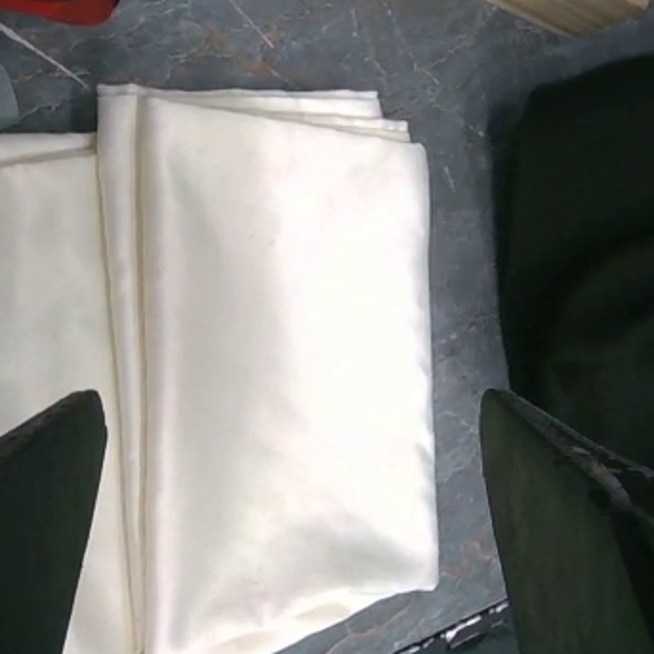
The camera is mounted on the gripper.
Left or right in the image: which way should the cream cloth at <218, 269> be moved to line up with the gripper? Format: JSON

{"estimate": "right"}

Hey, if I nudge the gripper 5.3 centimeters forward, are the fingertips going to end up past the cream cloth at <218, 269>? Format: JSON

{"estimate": false}

